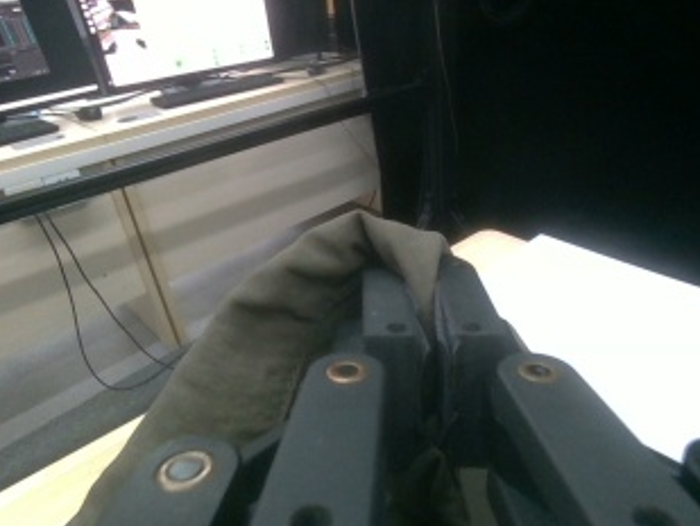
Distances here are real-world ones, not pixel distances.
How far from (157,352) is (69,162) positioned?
676 millimetres

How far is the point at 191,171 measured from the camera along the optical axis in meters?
1.517

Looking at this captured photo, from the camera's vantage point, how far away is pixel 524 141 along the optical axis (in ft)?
4.674

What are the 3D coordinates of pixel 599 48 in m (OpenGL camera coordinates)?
(0.604, 0.519, -1.162)

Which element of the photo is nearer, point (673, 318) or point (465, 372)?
point (465, 372)

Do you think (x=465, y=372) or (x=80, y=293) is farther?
(x=80, y=293)

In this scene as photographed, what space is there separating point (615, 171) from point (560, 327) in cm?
86.9

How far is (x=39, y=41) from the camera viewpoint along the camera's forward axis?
4.646ft

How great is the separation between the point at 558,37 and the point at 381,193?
0.753 metres

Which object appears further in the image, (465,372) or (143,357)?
(143,357)

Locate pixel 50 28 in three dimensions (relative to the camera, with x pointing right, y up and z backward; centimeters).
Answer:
(-85.1, 66.9, -142.2)

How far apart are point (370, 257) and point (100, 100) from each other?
1728mm

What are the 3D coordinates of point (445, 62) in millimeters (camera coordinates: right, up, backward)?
(285, 598, -1452)

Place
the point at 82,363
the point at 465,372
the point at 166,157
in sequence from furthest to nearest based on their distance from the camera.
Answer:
the point at 82,363 → the point at 166,157 → the point at 465,372

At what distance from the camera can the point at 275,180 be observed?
5.670 feet

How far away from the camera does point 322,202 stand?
6.255ft

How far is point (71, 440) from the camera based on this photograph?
4.397 feet

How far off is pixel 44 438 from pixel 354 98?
126.3 cm

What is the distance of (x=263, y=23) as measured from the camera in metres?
1.812

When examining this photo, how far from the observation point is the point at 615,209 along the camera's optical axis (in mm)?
1264

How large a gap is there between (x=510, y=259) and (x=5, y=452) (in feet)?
4.605

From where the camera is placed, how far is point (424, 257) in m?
0.104

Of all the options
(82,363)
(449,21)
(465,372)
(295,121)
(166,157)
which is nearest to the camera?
(465,372)
